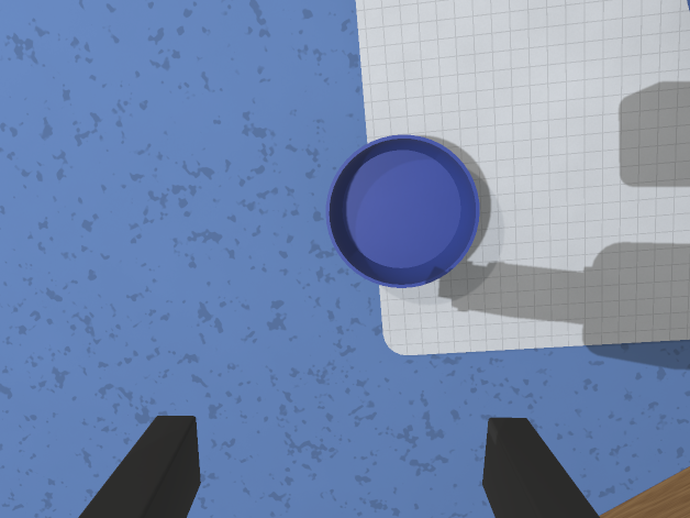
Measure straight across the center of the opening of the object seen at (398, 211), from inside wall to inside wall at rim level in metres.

0.070

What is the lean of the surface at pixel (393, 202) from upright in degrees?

90

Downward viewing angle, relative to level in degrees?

78

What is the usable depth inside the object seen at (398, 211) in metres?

0.017

